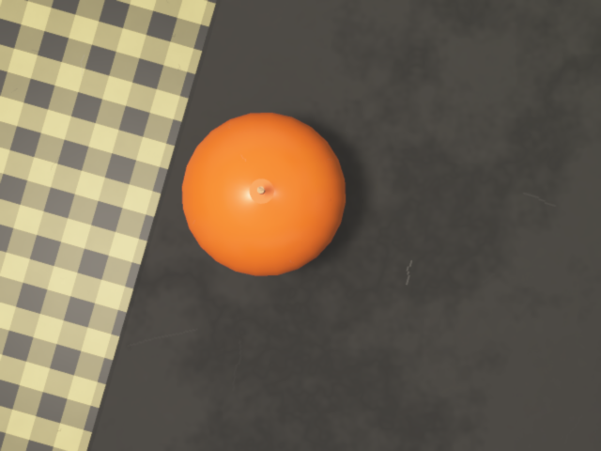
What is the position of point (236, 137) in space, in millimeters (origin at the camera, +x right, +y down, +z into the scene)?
(-24, -32, 423)

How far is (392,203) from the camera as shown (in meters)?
0.473

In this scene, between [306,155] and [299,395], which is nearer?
[306,155]

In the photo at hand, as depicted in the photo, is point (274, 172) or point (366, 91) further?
point (366, 91)

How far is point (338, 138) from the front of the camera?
47.3 centimetres

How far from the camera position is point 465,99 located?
0.474m

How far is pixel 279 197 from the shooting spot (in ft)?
1.365

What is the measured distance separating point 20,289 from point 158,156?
0.184 m

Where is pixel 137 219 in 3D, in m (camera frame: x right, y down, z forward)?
(-0.156, -0.006, 1.112)

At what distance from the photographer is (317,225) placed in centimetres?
42.4

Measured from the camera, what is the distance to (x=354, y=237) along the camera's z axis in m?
0.473

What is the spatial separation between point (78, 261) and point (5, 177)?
0.108m

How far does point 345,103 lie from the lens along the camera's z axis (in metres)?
0.474

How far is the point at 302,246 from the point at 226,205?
0.032m

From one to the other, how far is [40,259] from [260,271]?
71.8 centimetres

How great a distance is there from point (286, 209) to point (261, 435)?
10.7 cm

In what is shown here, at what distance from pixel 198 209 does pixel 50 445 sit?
0.745 meters

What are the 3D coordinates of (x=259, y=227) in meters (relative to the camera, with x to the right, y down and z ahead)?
(-0.015, 0.001, 0.417)

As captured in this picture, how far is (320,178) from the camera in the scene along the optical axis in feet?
1.388

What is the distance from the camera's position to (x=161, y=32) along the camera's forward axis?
3.656ft
